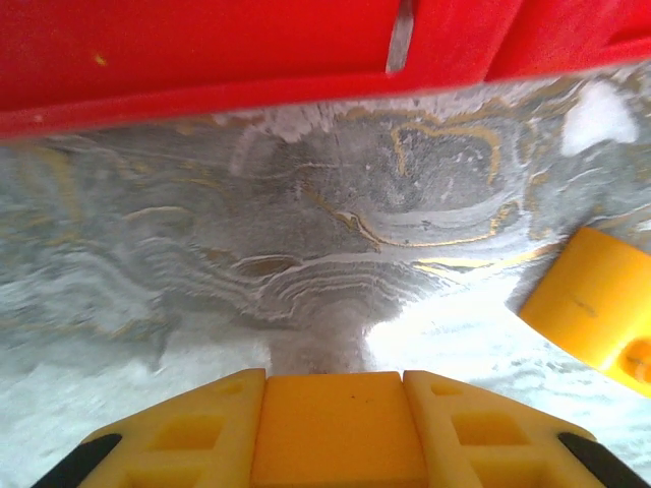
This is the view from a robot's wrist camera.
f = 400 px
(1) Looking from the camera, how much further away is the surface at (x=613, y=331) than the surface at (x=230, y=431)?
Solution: Close to 36mm.
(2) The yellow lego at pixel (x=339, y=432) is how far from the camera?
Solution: Depth: 73mm.
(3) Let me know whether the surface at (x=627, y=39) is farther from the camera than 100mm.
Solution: no
